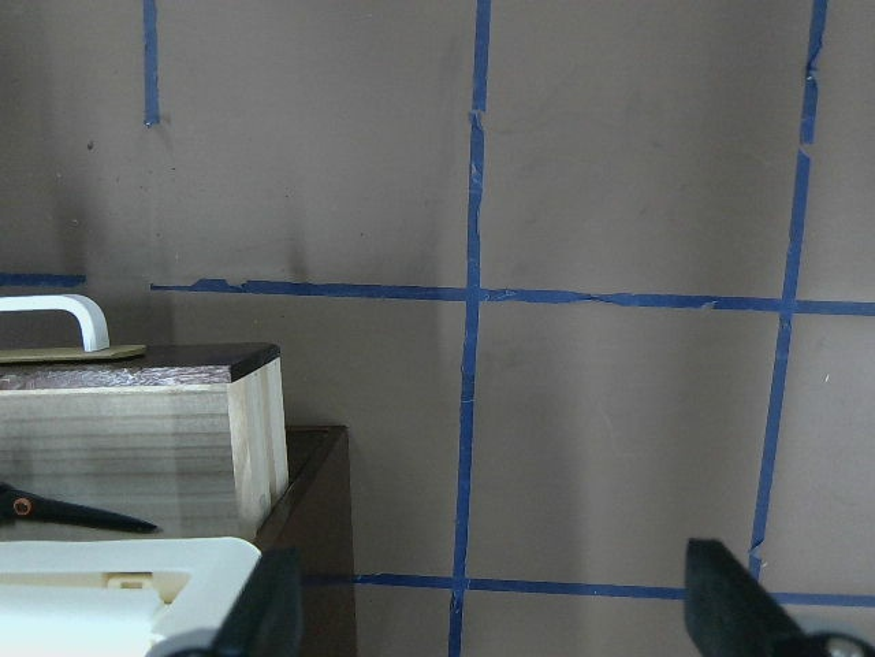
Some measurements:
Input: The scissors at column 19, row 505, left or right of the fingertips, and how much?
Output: left by 24.1 cm
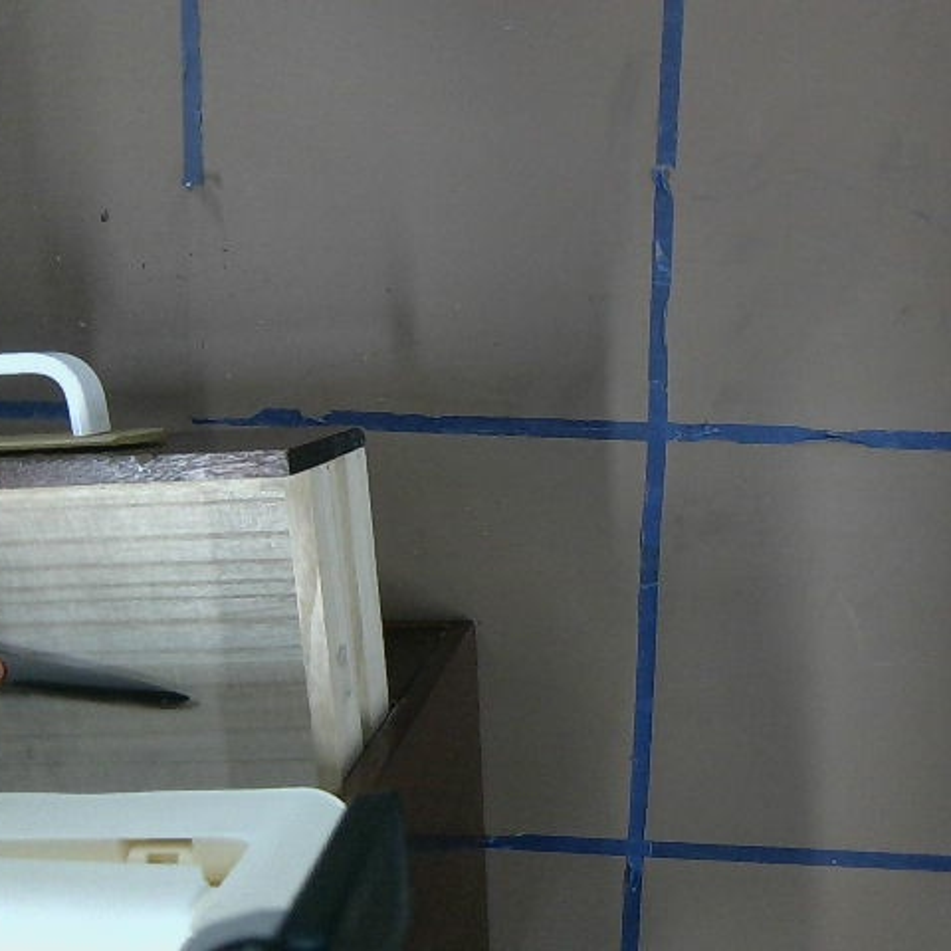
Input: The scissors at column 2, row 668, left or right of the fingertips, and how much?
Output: left by 26.5 cm
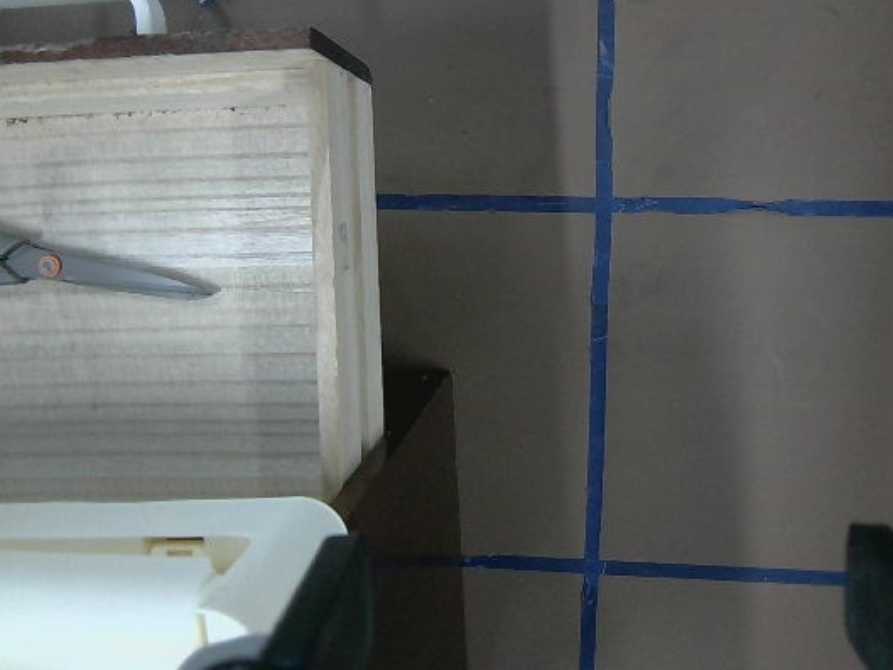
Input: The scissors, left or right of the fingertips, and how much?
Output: left by 26.9 cm
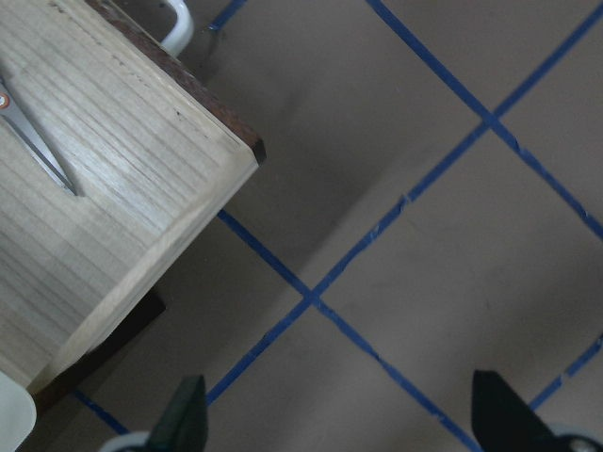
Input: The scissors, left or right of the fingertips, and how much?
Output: left by 21.4 cm
